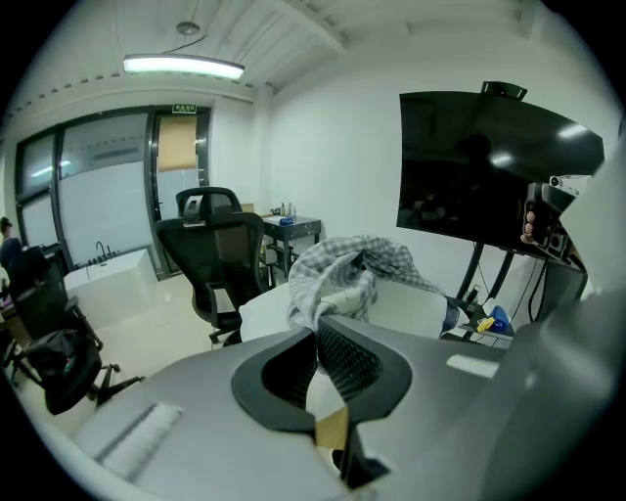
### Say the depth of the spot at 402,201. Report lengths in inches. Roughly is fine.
That's 26 inches.

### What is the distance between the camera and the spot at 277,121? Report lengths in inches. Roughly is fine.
69 inches.

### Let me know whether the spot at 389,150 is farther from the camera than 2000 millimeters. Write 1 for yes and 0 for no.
0

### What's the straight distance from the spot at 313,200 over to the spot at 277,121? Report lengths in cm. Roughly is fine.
They're about 140 centimeters apart.

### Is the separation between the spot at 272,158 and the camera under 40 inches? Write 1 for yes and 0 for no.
0

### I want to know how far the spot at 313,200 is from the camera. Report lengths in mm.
Close to 1637 millimeters.

